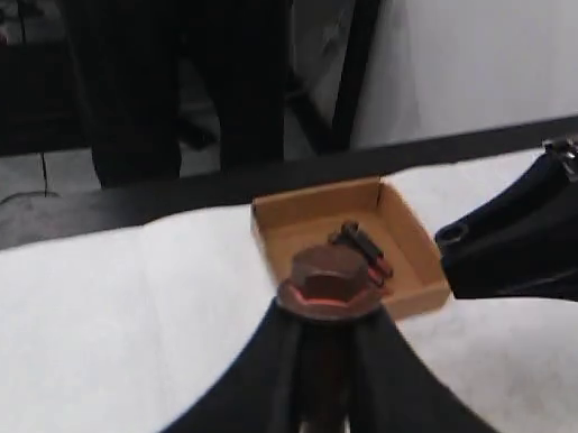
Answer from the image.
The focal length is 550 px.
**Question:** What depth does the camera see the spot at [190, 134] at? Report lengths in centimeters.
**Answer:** The depth is 203.2 centimeters.

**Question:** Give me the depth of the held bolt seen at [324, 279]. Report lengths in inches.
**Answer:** Roughly 4.1 inches from the viewpoint.

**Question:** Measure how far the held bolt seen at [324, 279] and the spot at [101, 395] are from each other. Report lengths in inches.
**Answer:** It's about 15.7 inches.

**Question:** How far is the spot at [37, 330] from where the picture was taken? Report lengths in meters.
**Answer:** Around 0.488 meters.

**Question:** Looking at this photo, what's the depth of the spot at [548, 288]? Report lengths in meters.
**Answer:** Maybe 0.243 meters.

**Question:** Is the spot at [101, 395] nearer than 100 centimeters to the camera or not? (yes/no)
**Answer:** yes

